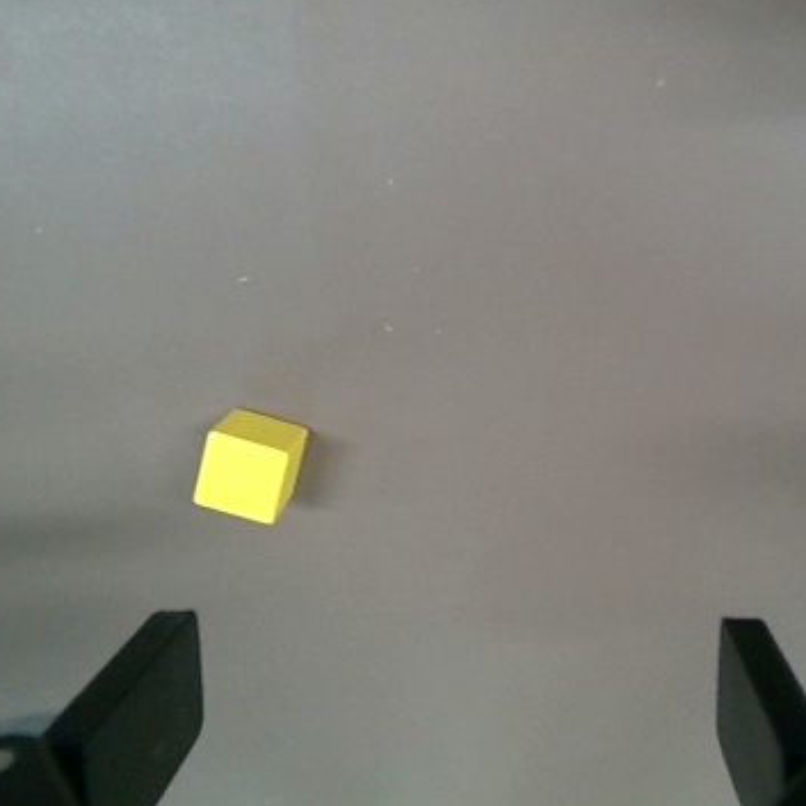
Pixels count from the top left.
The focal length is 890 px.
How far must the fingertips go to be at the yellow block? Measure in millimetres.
about 393 millimeters
